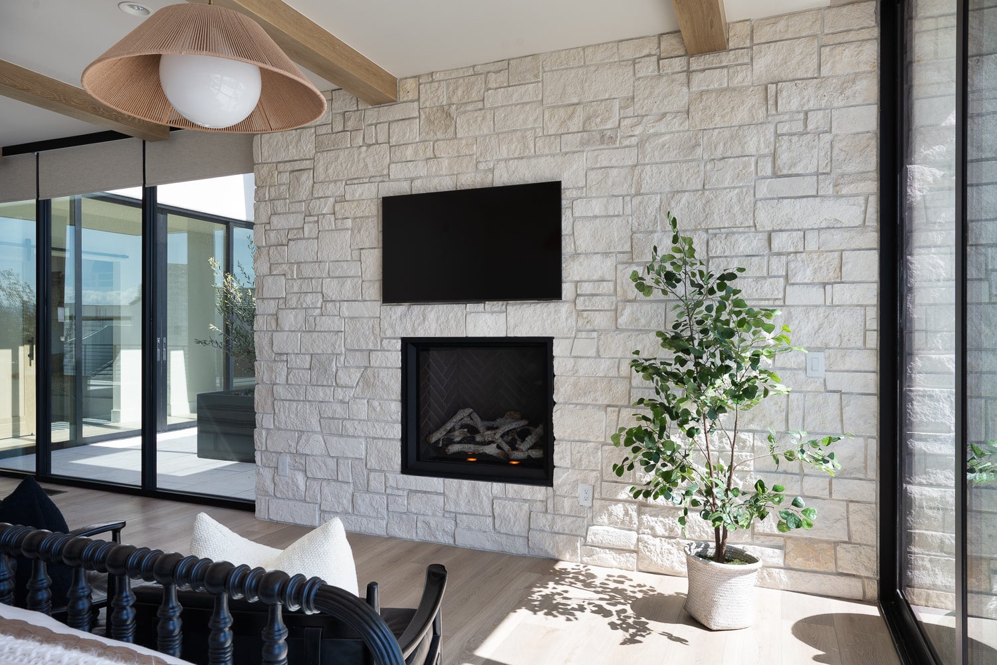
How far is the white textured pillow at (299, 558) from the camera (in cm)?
120.6
